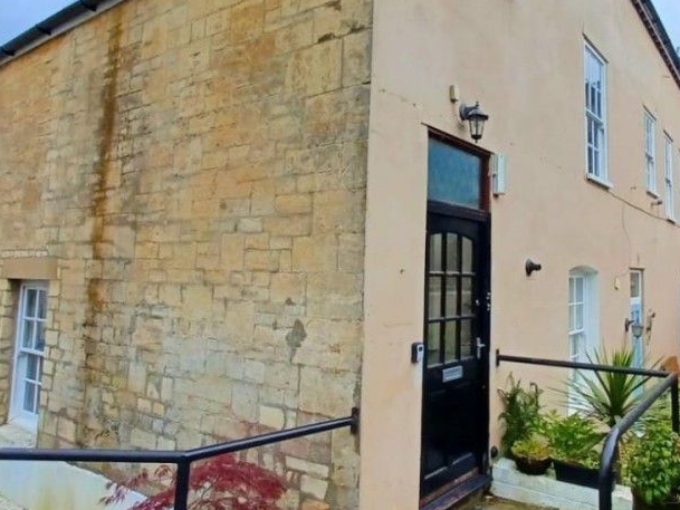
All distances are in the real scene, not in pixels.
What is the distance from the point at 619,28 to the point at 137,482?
964 centimetres

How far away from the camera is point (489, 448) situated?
5205 mm

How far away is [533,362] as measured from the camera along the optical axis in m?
5.07

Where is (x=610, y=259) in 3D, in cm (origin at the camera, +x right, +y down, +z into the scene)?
(433, 9, 815)

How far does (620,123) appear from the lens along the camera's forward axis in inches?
343

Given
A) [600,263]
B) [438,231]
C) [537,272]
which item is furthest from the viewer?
[600,263]

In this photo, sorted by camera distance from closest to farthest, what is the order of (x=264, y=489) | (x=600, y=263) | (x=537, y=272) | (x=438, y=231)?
1. (x=264, y=489)
2. (x=438, y=231)
3. (x=537, y=272)
4. (x=600, y=263)

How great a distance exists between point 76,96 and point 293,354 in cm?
515

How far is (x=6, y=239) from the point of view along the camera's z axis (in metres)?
8.93

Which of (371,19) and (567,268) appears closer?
(371,19)

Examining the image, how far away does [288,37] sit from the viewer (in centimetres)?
468

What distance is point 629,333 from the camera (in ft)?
30.0

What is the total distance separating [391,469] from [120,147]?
468cm

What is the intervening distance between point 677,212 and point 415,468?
11750 millimetres

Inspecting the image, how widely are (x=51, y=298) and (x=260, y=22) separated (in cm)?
459

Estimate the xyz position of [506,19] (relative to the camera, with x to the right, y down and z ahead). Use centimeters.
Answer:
(177, -251, 545)

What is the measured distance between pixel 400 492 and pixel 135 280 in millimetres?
3568

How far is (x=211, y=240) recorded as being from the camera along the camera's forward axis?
17.4 feet

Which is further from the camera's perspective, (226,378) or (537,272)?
(537,272)

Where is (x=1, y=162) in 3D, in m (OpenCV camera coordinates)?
(-4.79, -1.43, 9.32)

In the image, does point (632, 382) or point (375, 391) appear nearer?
point (375, 391)

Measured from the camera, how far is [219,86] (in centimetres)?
540

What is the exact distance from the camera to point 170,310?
18.8ft
